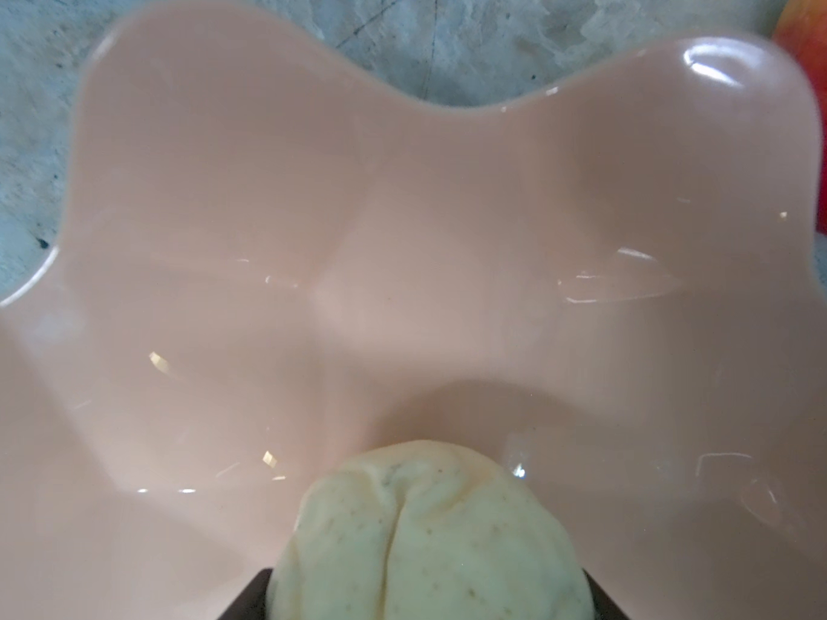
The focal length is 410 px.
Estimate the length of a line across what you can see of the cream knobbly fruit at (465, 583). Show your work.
Actual span ≈ 5.6 cm
Edge pixels: (270, 583), (586, 583)
Apparent span = 586 − 270 = 316 px
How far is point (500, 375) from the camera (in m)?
0.116
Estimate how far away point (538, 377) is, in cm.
11.5
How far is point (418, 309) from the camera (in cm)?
10.8
